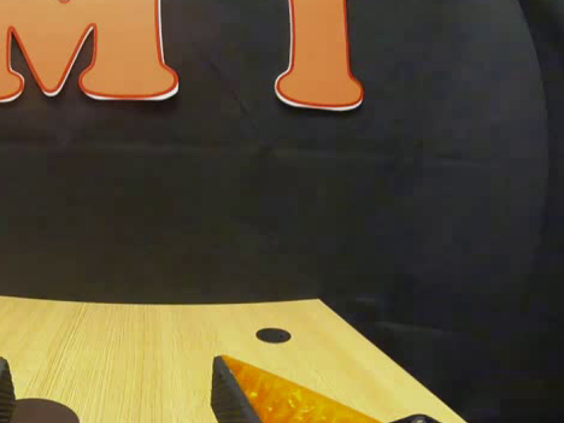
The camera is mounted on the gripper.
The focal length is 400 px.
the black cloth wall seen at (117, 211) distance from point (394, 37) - 60.1 centimeters
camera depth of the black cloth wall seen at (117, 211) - 56.0 centimeters
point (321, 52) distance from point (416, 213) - 36.4 centimeters
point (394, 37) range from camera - 62.7 centimeters
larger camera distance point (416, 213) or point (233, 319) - Point (416, 213)
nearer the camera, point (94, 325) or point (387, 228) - Point (94, 325)
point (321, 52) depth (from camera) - 59.0 centimeters
